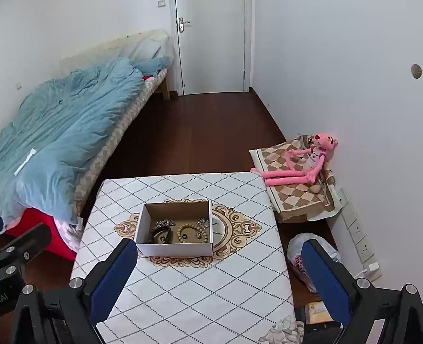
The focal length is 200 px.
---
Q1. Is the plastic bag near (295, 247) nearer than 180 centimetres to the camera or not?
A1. Yep

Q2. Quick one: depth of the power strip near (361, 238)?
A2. 58.7 centimetres

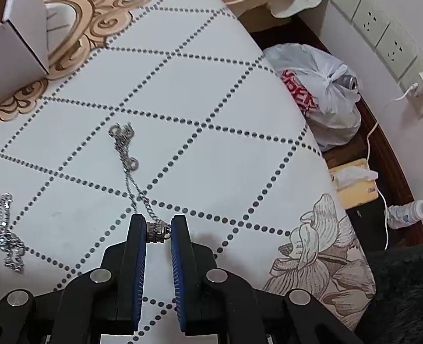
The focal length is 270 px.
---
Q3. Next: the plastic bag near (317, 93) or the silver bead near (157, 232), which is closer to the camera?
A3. The silver bead

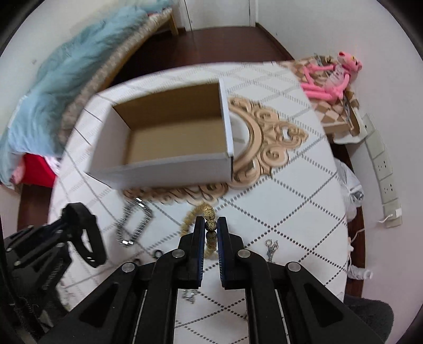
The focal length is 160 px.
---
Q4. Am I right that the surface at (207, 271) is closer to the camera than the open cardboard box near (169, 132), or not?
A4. Yep

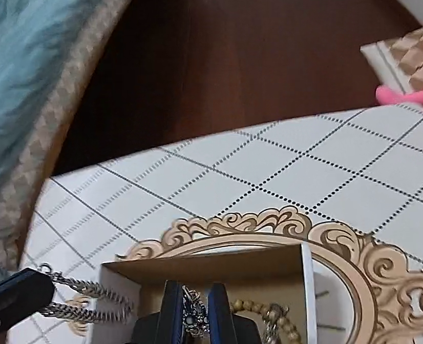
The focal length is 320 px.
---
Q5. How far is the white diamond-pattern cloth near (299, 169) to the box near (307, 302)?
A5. 16.6 centimetres

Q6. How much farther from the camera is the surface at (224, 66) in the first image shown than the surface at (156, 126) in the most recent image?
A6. 107.9 centimetres

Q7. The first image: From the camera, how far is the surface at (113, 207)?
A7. 56.8 centimetres

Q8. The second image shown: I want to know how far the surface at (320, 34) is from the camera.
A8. 63.9 centimetres

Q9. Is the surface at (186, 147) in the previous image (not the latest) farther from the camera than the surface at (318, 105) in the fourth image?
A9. Nope

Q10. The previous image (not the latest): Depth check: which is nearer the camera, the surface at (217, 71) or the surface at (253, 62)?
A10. The surface at (217, 71)

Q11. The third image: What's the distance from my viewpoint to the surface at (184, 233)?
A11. 17.9 centimetres

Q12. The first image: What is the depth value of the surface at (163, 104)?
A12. 226.7 centimetres

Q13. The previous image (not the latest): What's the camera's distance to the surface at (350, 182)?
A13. 42.2 centimetres

